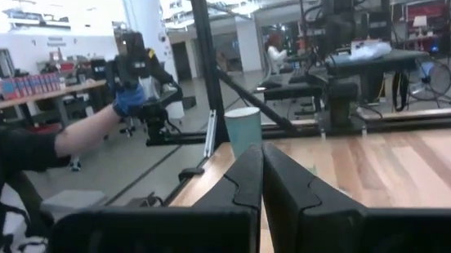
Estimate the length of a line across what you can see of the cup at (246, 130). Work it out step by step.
Real size ≈ 8.6 cm
Edge pixels: (228, 135), (261, 127)
Size in pixels = sqrt((261 - 228)^2 + (135 - 127)^2) = 34 px
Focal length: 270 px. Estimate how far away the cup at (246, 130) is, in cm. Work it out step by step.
Depth = focal length * real size / size in pixels = 270 * 8.6 / 34 = 68.3 cm
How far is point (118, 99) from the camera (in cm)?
71.5
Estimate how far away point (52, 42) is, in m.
4.382
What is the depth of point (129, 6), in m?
3.939
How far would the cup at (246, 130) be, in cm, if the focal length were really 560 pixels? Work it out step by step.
Depth = focal length * real size / size in pixels = 560 * 8.6 / 34 = 141.6 cm
